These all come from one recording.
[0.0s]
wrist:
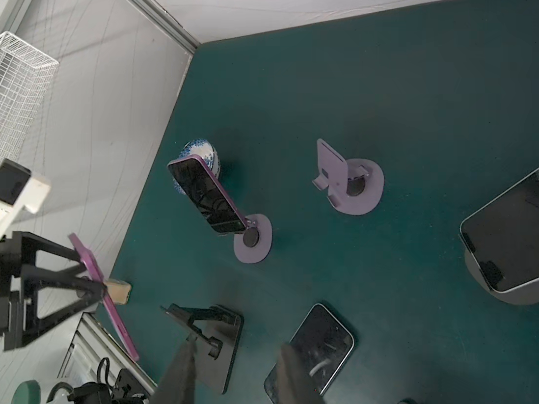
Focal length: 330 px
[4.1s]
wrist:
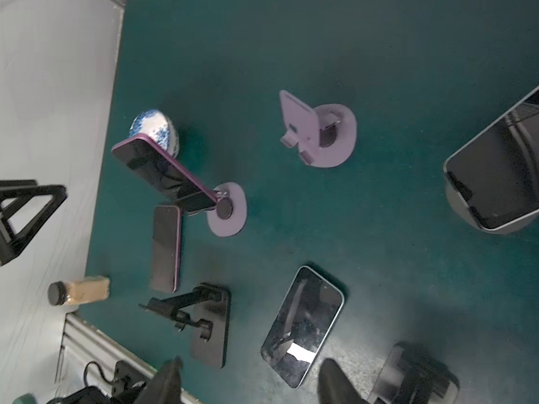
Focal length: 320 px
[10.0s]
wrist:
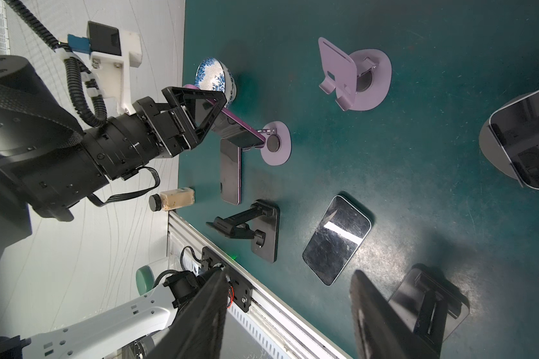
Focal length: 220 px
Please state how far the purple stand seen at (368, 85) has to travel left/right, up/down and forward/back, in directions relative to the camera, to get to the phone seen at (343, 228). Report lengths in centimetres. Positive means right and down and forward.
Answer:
(-3.0, +20.8, +2.9)
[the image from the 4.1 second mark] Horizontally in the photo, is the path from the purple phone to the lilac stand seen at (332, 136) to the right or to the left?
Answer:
right
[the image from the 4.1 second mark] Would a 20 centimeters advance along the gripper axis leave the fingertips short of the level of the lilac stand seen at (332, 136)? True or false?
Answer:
true
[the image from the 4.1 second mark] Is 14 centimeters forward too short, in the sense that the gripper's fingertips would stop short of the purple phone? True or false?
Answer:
true
